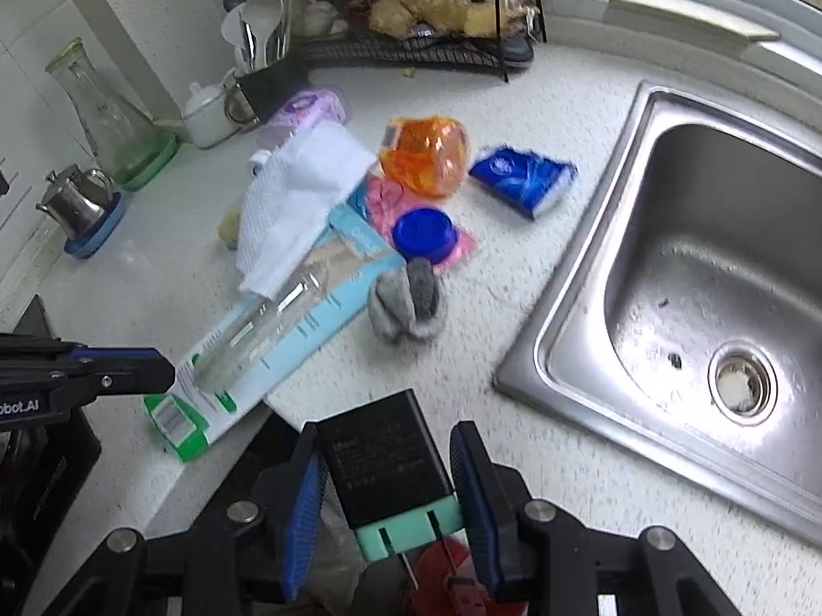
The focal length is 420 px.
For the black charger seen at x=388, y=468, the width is 2.9 centimeters.
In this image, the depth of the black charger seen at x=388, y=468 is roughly 10.5 centimeters.
